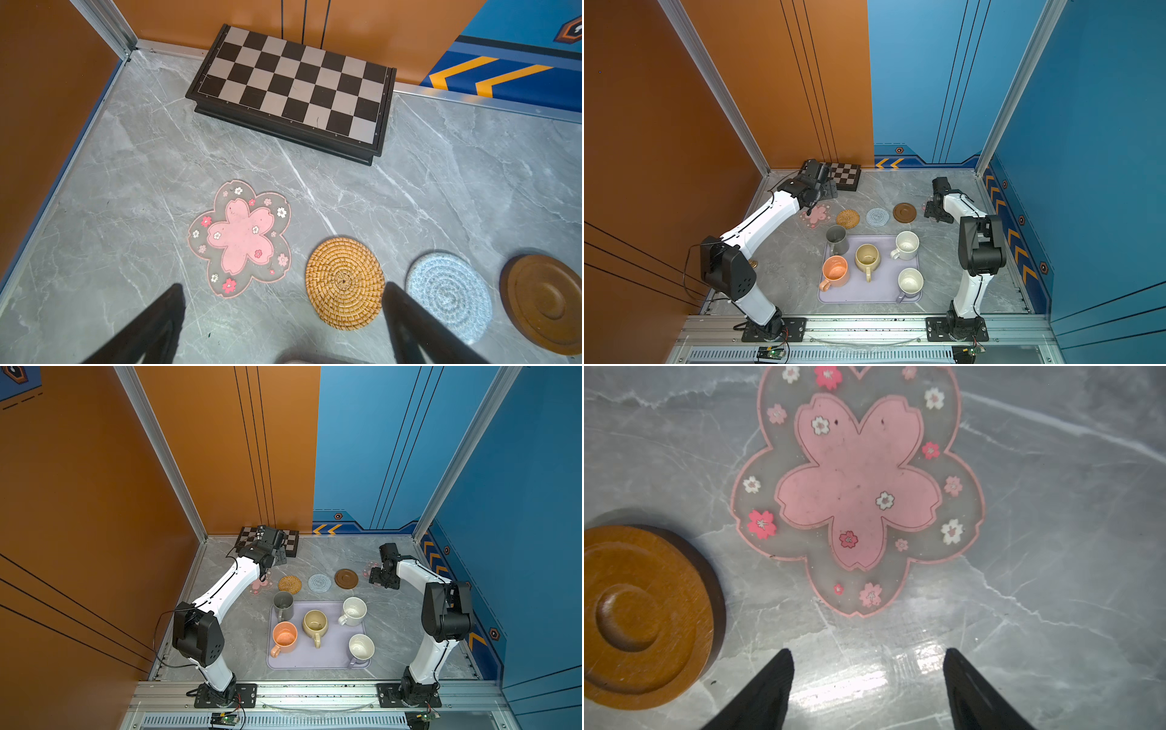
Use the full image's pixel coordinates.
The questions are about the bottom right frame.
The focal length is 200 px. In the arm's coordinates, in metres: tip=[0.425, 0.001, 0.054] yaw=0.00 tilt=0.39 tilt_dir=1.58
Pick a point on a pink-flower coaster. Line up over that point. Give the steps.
Pink-flower coaster: pixel (857, 482)
Spot straight below the gripper: (870, 620)
Error right in the image ≈ -0.008 m
Error up in the image ≈ 0.084 m
Image right, in the arm's axes = (cos(yaw), sin(yaw)) = (cos(0.00), sin(0.00)) = (1.000, 0.000)
Image up, in the arm's axes = (-sin(yaw), cos(yaw)) = (0.000, 1.000)
Move = error right × image right + error up × image up = -0.008 × (1.000, 0.000) + 0.084 × (0.000, 1.000) = (-0.008, 0.084) m
New position = tip + move = (0.425, 0.001) + (-0.008, 0.084) = (0.417, 0.085) m
Distance to move = √((-0.008)² + 0.084²) = 0.084 m
Lined up already (within 0.02 m)? 0.084 ≥ 0.02, so no
